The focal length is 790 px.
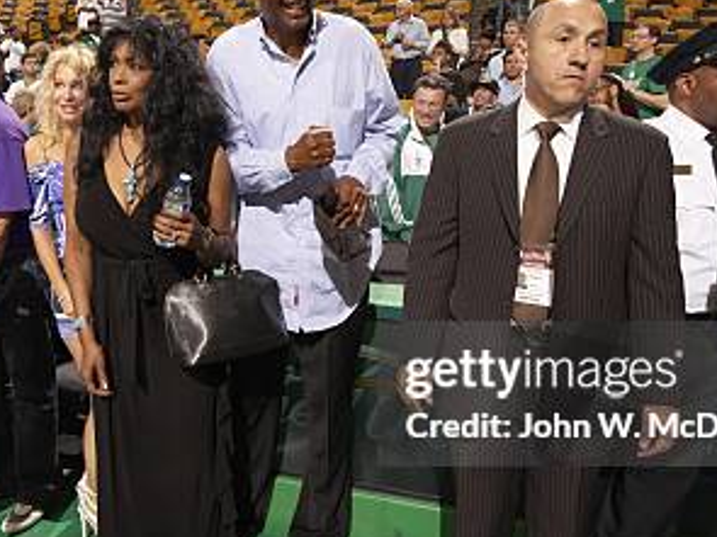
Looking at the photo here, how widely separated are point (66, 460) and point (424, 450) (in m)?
1.50

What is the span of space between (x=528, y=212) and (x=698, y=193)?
2.14 feet

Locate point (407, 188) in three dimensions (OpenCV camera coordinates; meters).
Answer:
(0.27, -0.47, 4.69)

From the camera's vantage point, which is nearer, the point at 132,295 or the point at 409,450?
the point at 132,295

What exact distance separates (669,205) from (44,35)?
15.9m

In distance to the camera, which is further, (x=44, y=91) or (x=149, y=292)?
(x=44, y=91)

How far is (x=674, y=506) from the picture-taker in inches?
94.5

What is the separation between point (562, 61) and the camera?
1875 mm

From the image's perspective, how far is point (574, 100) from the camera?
191 centimetres

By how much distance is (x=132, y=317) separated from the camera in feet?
6.79

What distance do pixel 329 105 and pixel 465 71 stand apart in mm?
5874

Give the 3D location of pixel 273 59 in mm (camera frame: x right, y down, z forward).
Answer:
(-247, -599, 2233)

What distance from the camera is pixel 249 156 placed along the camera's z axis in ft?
7.07

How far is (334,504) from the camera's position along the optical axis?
2.41 metres

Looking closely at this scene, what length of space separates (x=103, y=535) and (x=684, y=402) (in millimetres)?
1650

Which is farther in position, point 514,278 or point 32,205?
point 32,205

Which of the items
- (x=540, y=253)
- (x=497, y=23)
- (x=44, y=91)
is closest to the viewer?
(x=540, y=253)

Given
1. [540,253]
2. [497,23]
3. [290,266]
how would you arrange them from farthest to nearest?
[497,23], [290,266], [540,253]

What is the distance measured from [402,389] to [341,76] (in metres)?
0.89

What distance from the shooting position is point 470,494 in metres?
2.07

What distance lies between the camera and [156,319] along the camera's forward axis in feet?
6.86

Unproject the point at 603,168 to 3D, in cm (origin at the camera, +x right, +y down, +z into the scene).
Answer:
(55, -23, 191)

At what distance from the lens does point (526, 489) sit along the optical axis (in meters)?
2.10
